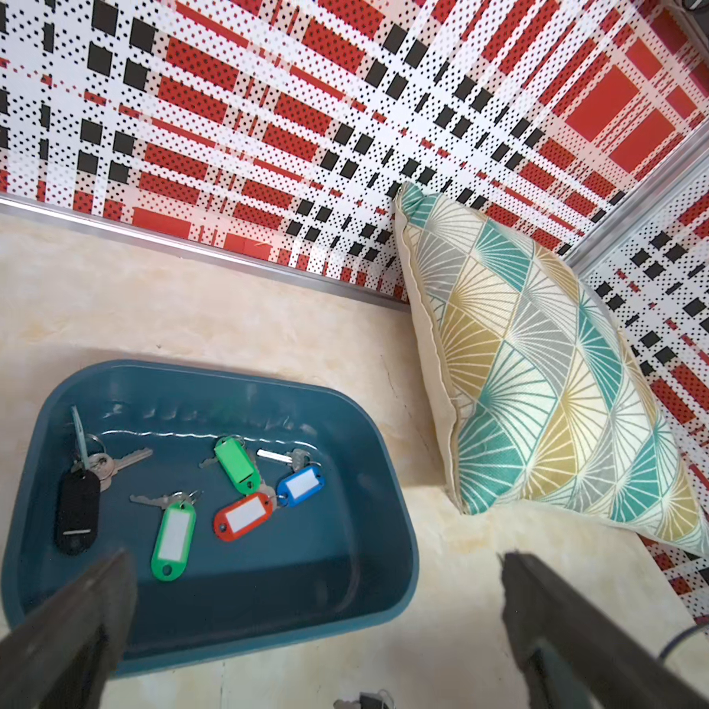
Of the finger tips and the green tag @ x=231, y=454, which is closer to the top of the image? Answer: the green tag @ x=231, y=454
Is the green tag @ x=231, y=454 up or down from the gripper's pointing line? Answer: down
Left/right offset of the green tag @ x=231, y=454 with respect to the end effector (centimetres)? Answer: left 6.7 centimetres
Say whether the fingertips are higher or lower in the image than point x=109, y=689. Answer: higher
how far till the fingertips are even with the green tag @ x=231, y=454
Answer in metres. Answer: 0.192 metres
